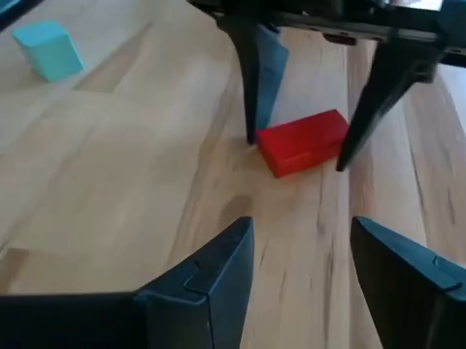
The physical width of the teal cube at (49, 48) comes out to 0.033 m.
Measured from the camera, the teal cube at (49, 48) is 0.230 m away.
The segment joining the teal cube at (49, 48) and the red block at (302, 142) has a length of 0.199 m.
